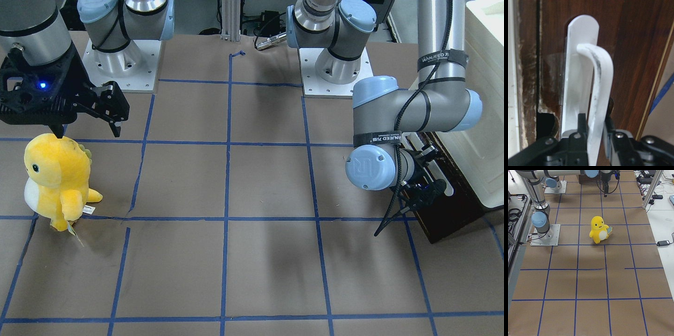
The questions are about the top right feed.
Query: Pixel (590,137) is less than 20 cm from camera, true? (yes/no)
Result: Yes.
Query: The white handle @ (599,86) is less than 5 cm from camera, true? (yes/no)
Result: No.
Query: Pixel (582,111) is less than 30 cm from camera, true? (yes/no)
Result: Yes.
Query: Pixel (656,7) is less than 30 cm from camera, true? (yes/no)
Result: Yes.
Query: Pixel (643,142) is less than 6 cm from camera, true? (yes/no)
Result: No.
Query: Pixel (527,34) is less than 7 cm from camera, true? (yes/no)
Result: No.
